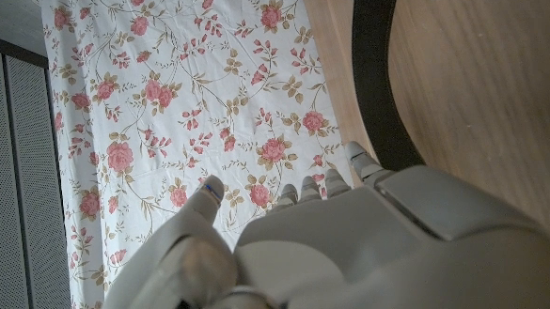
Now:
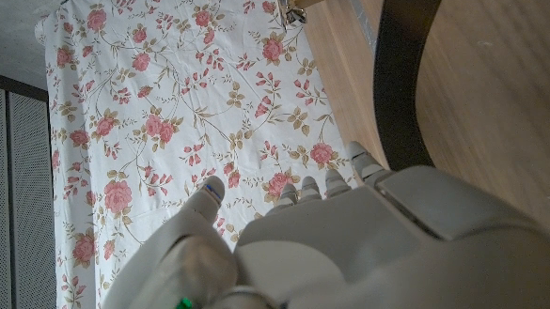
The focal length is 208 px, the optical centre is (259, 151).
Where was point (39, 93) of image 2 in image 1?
[35, 58]
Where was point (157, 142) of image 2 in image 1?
[156, 106]
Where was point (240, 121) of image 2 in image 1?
[236, 88]
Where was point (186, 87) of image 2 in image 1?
[184, 53]
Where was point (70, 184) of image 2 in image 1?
[73, 145]
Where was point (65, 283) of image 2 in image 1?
[74, 233]
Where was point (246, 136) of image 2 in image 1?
[242, 103]
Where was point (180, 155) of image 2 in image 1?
[179, 119]
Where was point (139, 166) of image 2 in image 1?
[140, 129]
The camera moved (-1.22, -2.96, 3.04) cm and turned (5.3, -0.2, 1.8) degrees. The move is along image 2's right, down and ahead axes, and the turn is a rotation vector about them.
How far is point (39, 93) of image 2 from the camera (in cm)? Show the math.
Match in image 1: (35, 58)
Lens distortion: small, but non-square pixels can throw off triangulation
Estimated depth ≈ 125.7 cm
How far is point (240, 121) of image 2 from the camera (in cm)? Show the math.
Match in image 1: (236, 88)
Lens distortion: small, but non-square pixels can throw off triangulation
Estimated depth ≈ 54.3 cm
